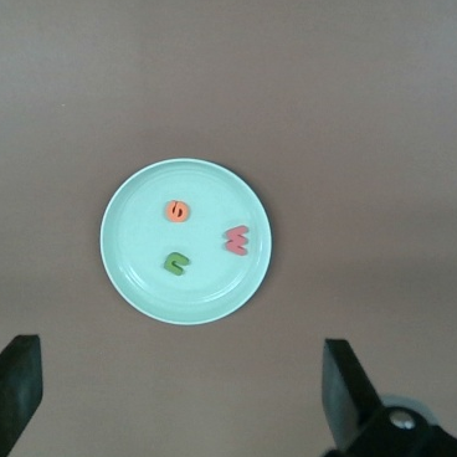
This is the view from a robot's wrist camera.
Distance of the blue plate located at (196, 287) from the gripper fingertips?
~43 centimetres.
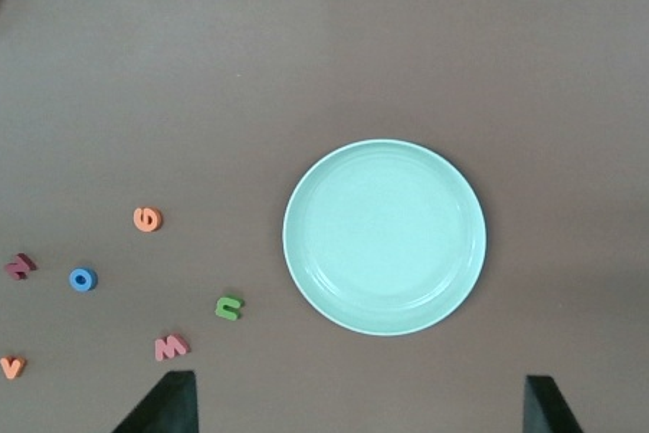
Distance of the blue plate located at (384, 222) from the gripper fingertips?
~40 centimetres.
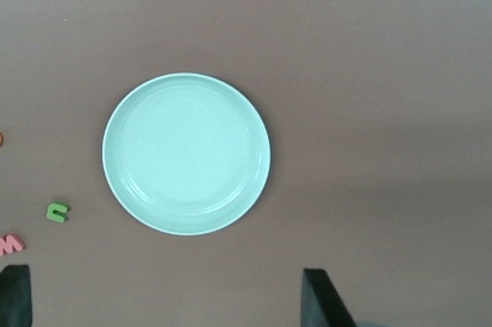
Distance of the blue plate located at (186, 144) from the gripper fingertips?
~40 centimetres.
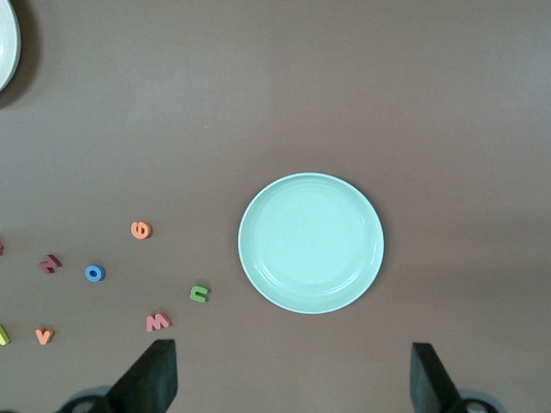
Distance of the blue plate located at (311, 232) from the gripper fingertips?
~40 centimetres.
